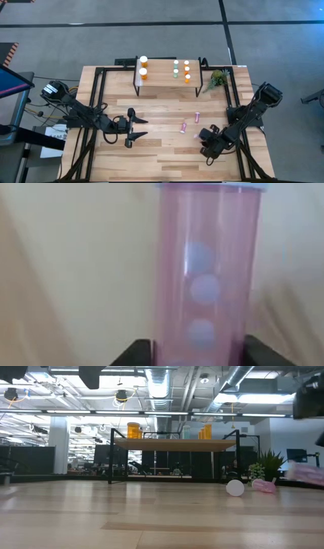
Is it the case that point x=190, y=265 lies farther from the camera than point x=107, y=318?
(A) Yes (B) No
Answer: B
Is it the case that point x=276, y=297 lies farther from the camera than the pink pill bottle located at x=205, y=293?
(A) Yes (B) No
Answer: A
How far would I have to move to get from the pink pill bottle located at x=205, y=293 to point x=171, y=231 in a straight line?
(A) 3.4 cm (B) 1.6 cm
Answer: B
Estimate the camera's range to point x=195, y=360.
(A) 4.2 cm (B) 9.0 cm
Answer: B
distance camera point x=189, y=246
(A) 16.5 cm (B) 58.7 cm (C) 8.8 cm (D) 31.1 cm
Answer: C
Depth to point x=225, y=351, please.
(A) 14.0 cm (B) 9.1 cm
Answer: B
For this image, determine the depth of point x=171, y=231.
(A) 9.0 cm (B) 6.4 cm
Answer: A
